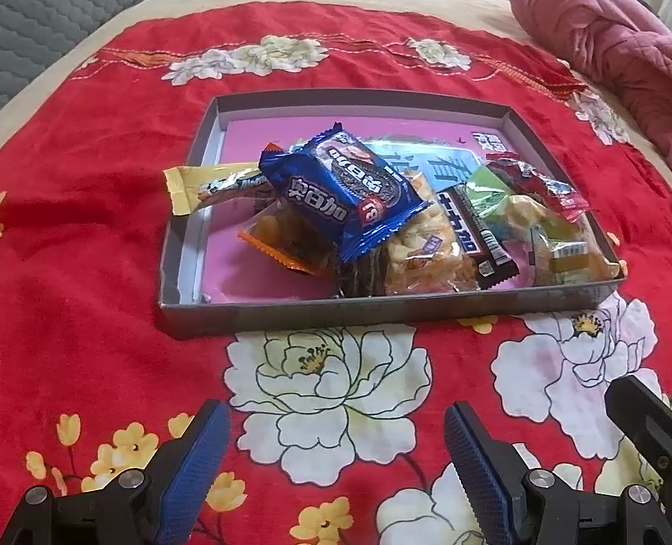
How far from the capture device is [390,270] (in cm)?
19.3

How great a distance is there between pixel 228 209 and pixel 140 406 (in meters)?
0.143

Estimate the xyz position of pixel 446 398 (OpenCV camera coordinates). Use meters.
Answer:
(0.060, 0.067, 0.180)

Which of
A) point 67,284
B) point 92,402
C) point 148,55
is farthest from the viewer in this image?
point 148,55

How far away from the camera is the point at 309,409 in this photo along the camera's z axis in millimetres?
173

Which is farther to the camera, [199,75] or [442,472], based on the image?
[199,75]

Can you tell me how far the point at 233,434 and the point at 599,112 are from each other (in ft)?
2.053

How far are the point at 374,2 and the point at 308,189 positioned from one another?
2.294ft

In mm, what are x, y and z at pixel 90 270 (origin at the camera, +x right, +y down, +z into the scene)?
(-171, -6, 211)

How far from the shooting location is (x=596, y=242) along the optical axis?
230mm

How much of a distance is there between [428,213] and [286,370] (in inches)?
4.87

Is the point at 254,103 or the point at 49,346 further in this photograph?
the point at 254,103

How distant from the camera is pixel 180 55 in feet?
1.335

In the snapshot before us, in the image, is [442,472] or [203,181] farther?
[203,181]

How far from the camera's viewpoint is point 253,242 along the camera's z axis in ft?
0.593

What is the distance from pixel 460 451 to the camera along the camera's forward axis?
0.310ft

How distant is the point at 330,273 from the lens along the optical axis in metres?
0.194

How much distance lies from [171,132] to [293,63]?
185mm

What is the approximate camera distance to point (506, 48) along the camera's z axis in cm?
45.1

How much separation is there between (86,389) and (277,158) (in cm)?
16.1

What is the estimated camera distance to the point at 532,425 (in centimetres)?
17.1

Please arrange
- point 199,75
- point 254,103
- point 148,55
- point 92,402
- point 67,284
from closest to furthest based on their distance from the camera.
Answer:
point 92,402
point 67,284
point 254,103
point 199,75
point 148,55

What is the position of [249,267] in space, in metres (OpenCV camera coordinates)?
(-0.052, -0.004, 0.215)
